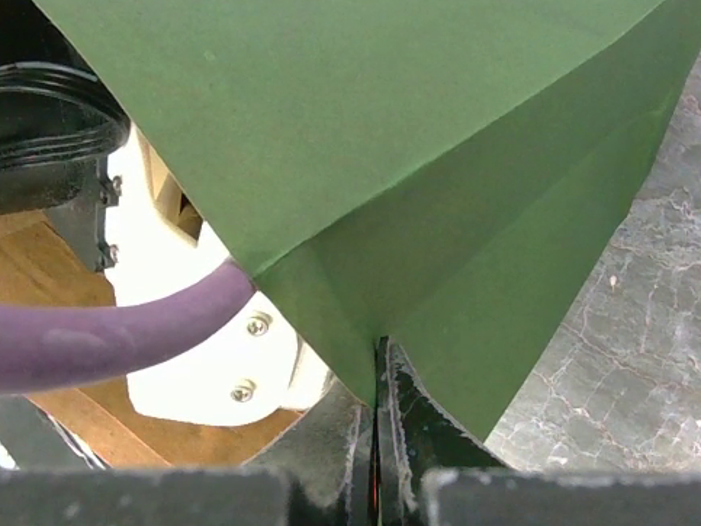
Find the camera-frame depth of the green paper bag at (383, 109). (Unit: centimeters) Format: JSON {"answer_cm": 14}
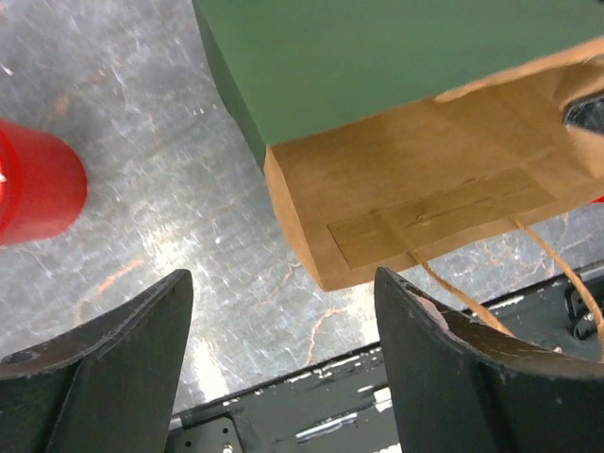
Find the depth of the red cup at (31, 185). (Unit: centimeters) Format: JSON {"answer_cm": 28}
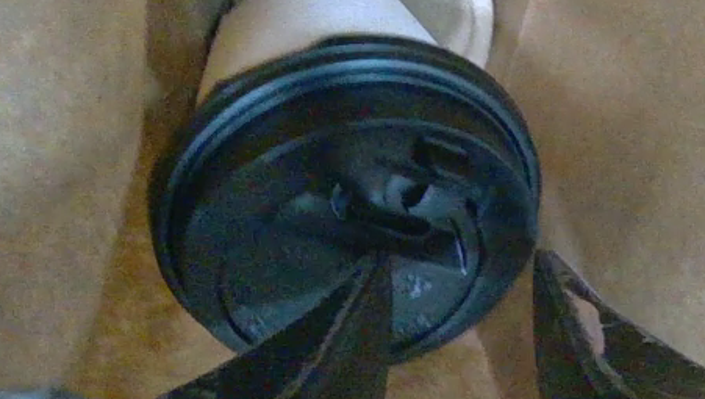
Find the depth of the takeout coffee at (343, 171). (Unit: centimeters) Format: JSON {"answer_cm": 16}
